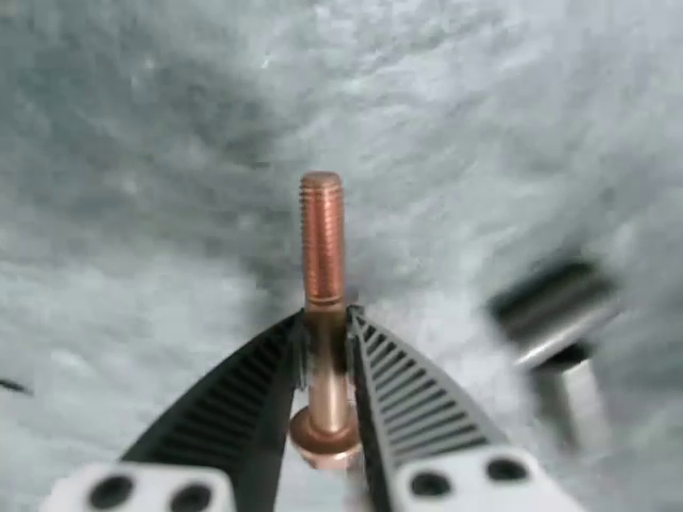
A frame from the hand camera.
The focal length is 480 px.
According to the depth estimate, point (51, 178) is 137 millimeters from the camera.
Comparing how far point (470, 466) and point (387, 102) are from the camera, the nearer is point (470, 466).
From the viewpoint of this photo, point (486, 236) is 140 millimeters away.
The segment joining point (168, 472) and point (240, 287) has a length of 75 millimeters.
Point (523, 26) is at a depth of 124 millimeters.
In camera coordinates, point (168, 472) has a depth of 75 millimeters.
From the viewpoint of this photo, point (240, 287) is 146 millimeters away.
